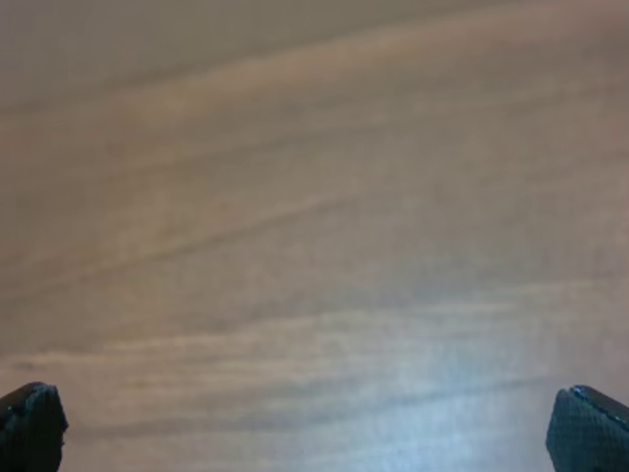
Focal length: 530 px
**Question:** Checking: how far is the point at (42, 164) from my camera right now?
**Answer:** About 643 mm from the camera.

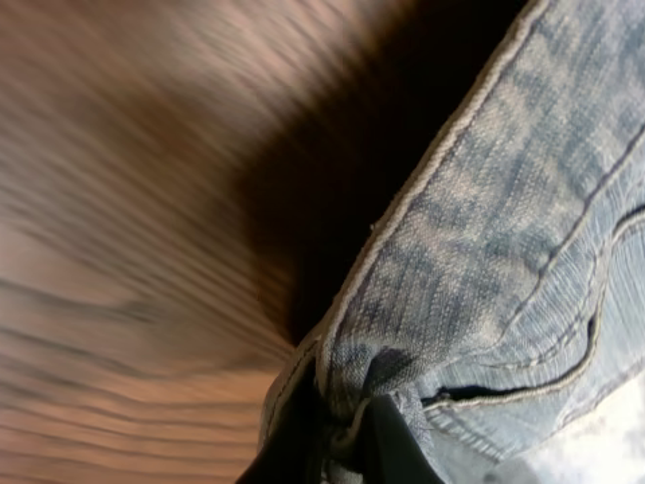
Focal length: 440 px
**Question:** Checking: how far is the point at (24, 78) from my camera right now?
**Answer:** About 81 mm from the camera.

